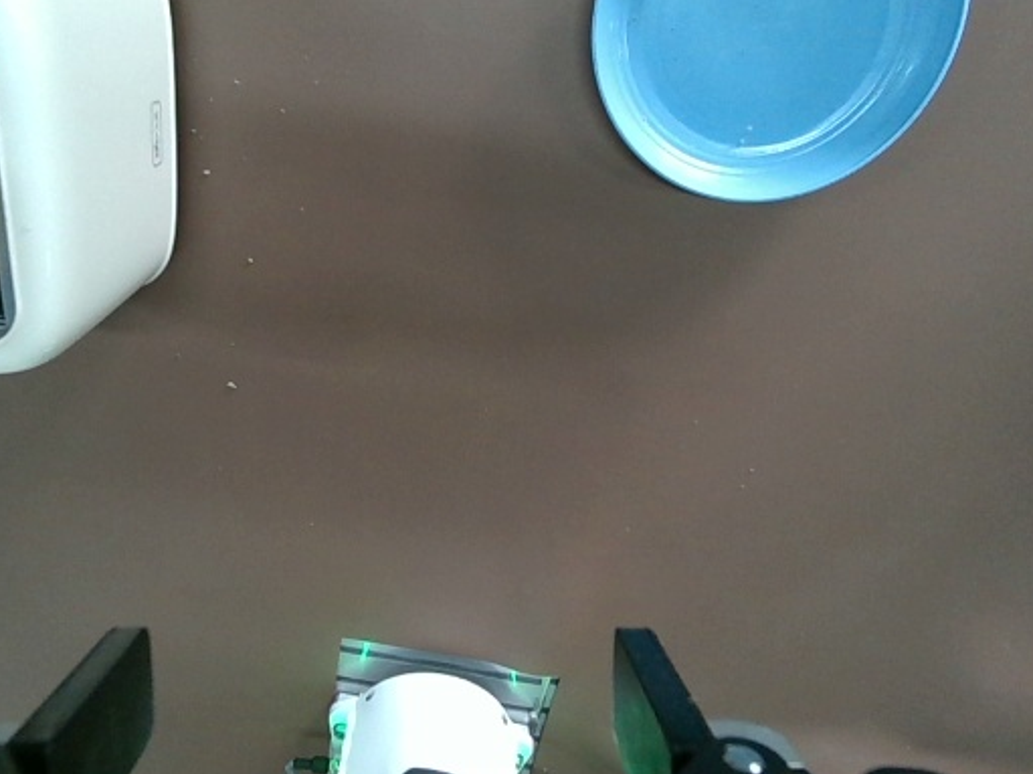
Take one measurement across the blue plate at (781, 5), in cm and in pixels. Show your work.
Real size ≈ 19.7 cm
Opposite edges: (593, 28), (963, 28)
Size in pixels = 963 - 593 = 370 px
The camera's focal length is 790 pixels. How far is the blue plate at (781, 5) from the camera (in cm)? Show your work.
Depth = focal length × real size / size in pixels = 790 × 19.7 / 370 = 42.1 cm
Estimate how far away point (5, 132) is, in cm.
34.2
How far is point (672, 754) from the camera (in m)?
0.11
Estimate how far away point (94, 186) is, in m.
0.39
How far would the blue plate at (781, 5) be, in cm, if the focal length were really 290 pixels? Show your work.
Depth = focal length × real size / size in pixels = 290 × 19.7 / 370 = 15.4 cm
